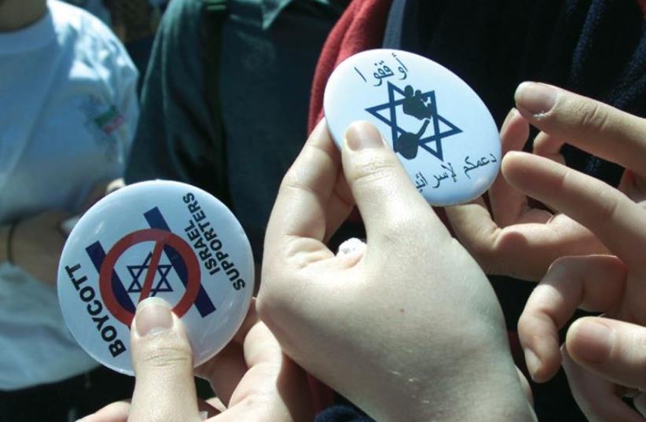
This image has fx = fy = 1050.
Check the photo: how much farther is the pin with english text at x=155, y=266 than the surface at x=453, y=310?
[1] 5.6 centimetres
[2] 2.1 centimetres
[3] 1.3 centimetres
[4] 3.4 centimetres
1
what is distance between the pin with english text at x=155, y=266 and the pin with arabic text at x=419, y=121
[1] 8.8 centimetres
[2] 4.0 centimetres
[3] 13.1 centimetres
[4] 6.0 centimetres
1
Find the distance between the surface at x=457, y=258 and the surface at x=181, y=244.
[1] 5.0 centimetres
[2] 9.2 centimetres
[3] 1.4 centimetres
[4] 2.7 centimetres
2
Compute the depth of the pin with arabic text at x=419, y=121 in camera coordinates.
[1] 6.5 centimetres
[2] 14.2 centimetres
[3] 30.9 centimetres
3
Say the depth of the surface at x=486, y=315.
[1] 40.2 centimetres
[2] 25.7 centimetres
2
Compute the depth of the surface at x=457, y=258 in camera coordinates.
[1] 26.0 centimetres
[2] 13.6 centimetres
1
